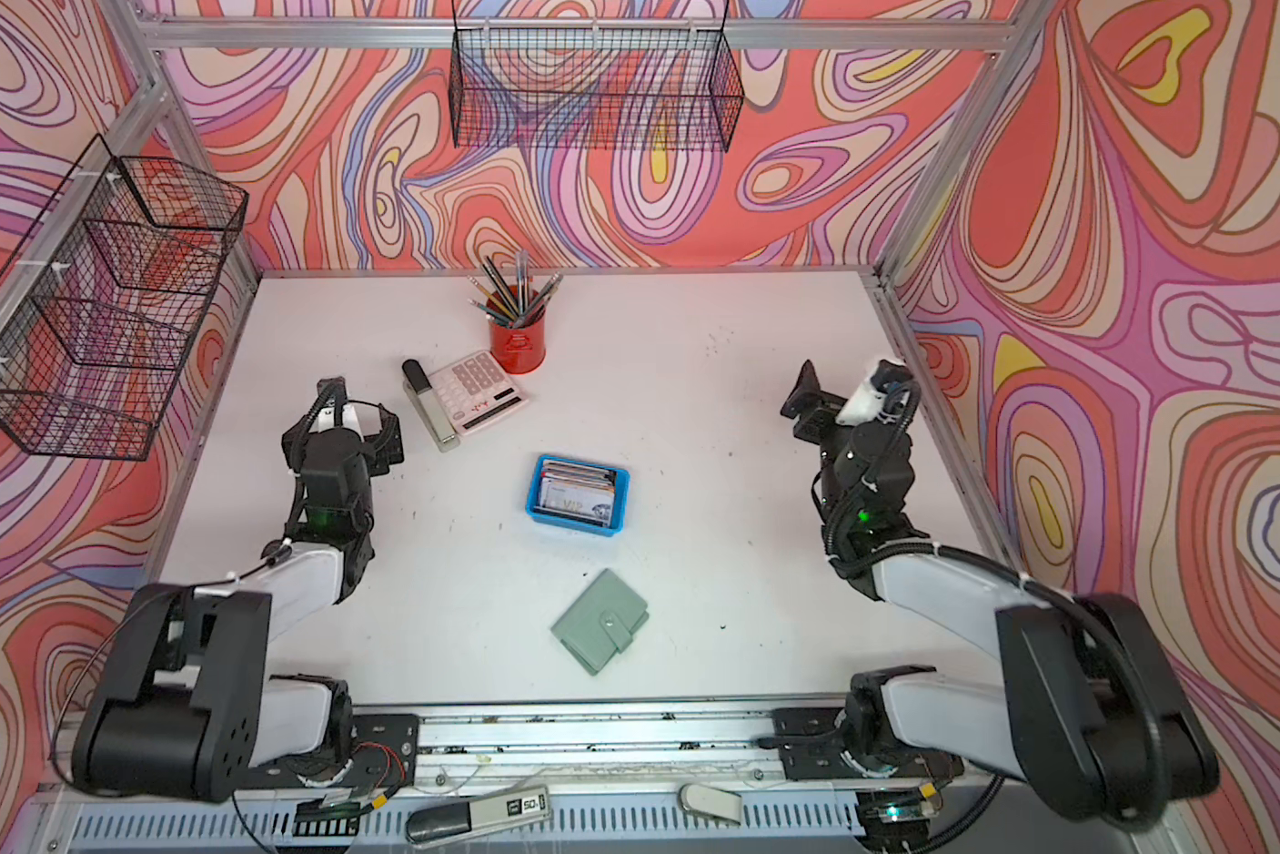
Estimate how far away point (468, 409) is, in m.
1.016
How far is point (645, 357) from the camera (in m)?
1.118
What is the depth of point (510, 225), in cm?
121.4
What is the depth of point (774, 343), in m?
1.138
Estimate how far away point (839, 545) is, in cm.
68.0
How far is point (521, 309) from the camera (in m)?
1.067
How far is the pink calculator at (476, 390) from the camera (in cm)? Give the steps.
Real size ≈ 12.3 cm
Edge pixels: (442, 407), (511, 372)
Apparent size = √((511 - 442)² + (407 - 372)²) = 77 px
Focal length ≈ 670 px
Depth = focal length · real size / apparent size = 670 · 12.3 / 77 = 107.0 cm
